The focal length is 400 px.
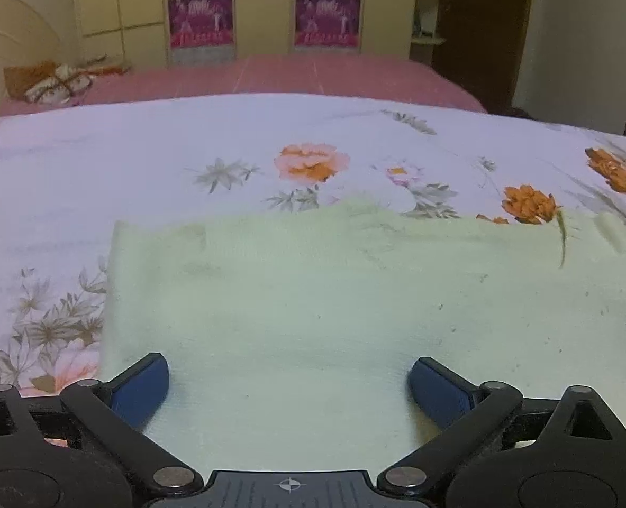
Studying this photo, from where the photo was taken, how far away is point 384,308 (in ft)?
0.55

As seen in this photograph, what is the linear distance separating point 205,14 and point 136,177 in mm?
2220

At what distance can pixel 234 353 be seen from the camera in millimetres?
141

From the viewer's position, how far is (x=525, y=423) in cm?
8.4

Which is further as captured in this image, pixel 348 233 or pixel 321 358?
pixel 348 233

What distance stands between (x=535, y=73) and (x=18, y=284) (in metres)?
3.56

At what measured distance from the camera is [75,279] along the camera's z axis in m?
0.18

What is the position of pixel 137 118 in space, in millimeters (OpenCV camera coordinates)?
(-166, -132, 335)

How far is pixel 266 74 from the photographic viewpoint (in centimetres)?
141.8

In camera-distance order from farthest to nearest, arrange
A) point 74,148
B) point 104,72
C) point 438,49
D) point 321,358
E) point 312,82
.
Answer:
point 438,49 > point 104,72 > point 312,82 > point 74,148 > point 321,358

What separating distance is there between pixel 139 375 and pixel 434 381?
9.3 centimetres

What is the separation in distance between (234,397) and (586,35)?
10.471ft

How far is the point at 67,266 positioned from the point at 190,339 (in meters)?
0.10

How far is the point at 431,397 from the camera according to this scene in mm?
117

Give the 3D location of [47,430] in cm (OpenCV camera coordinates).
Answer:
(-6.7, 4.4, 7.5)

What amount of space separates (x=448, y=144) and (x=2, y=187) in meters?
0.38

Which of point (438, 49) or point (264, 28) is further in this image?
point (438, 49)

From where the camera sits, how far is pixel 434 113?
0.38m

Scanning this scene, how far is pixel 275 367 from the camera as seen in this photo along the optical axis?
0.14 metres

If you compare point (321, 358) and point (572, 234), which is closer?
point (321, 358)

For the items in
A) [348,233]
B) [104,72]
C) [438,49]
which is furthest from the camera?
[438,49]

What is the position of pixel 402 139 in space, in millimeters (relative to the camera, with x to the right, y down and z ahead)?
(77, -99, 323)

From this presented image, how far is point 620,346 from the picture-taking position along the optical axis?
5.79 inches
